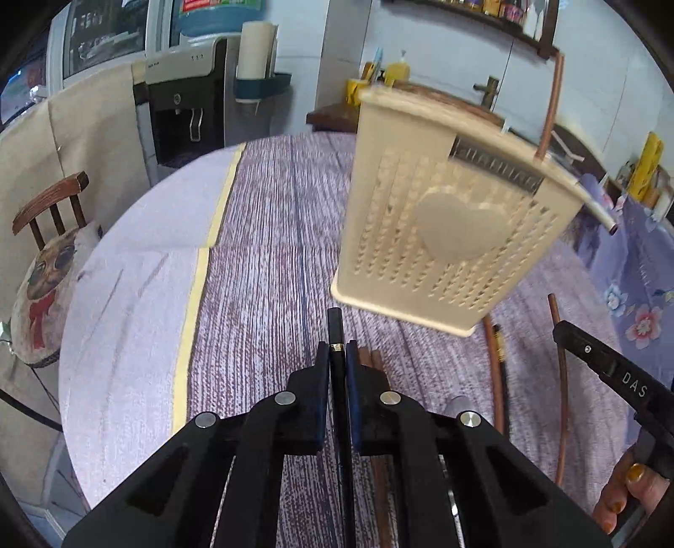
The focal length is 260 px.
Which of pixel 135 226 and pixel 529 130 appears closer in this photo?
pixel 135 226

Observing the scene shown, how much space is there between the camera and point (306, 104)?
674mm

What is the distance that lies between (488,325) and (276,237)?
22.0cm

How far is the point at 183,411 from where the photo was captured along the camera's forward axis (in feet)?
0.431

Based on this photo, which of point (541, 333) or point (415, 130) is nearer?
point (415, 130)

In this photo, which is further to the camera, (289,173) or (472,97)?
(472,97)

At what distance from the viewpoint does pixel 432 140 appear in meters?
0.101

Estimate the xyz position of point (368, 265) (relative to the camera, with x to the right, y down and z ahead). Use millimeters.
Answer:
(21, -12, 177)

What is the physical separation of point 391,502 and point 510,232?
0.175m

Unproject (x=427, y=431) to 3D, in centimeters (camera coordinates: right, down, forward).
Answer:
(2.4, 3.9, 5.7)

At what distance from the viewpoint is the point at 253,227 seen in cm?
25.5

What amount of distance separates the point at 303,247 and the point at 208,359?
0.437 ft

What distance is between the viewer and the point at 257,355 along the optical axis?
16.7 centimetres

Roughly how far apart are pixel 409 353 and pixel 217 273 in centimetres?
17.3

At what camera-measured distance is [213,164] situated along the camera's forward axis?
1.113 ft

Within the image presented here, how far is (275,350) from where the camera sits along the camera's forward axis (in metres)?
0.173

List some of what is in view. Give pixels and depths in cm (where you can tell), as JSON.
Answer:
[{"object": "cream utensil holder", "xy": [437, 236], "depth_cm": 14.0}, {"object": "black chopstick", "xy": [335, 329]}]

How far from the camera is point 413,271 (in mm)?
169
